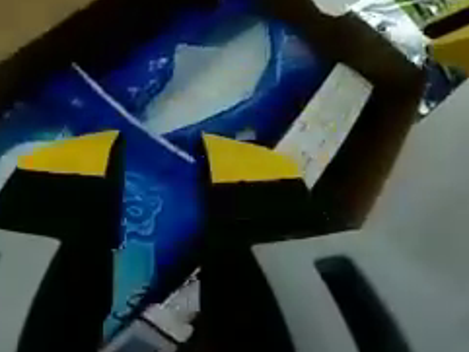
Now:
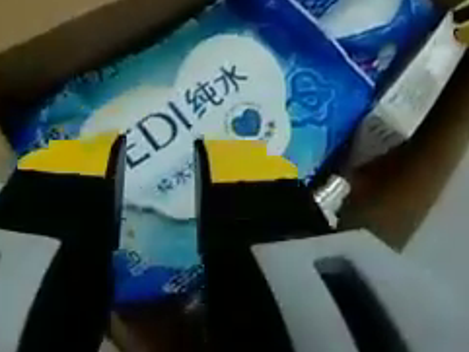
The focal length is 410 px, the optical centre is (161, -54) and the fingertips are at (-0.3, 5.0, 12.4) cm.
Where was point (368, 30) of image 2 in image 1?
[215, 114]
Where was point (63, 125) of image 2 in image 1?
out of view
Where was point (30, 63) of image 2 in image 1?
out of view
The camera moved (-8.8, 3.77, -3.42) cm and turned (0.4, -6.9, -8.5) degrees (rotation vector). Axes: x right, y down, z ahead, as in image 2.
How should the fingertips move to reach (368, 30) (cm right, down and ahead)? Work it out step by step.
In image 1: (215, 114)
Lens distortion: too large to triangulate
Depth by eye ~ 21.9 cm
Right of the camera ~ 12.4 cm
Down from the camera ~ 5.0 cm
From the fingertips = (right, down, depth) - fingertips = (12.4, 5.0, 21.9) - (-0.3, 5.0, 12.4) = (12.7, 0.0, 9.5) cm
Between the fingers? no
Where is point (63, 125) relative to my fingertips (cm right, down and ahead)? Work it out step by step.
In image 1: out of view, so can't triangulate
Depth by eye ~ 17.3 cm
Right of the camera ~ -4.5 cm
Down from the camera ~ 8.3 cm
From the fingertips = (right, down, depth) - fingertips = (-4.5, 8.3, 17.3) - (-0.3, 5.0, 12.4) = (-4.2, 3.3, 4.9) cm
Between the fingers? no
